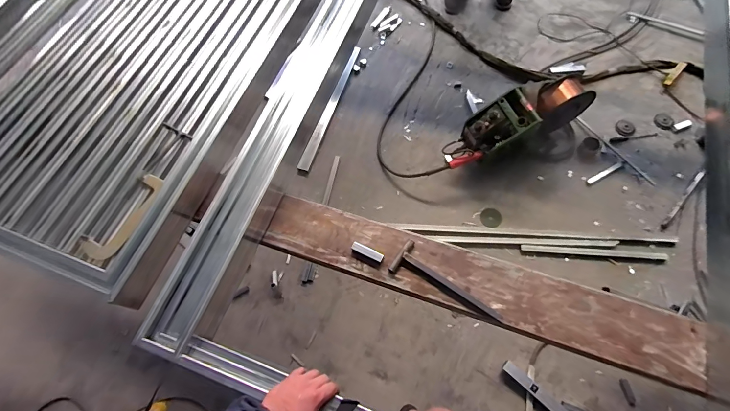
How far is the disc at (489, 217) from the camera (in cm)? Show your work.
Edge pixels: (479, 217), (502, 217)
Real size across the view ~ 10.2 cm
Size in pixels = 502 - 479 = 23 px
Focal length ~ 360 px
Distance = focal length * real size / size in pixels = 360 * 10.2 / 23 = 159.7 cm
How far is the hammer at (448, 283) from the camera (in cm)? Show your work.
Edge pixels: (388, 268), (503, 320)
Real size across the view ~ 29.9 cm
Size in pixels = sqrt((503 - 388)**2 + (320 - 268)**2) = 126 px
Distance = focal length * real size / size in pixels = 360 * 29.9 / 126 = 85.4 cm
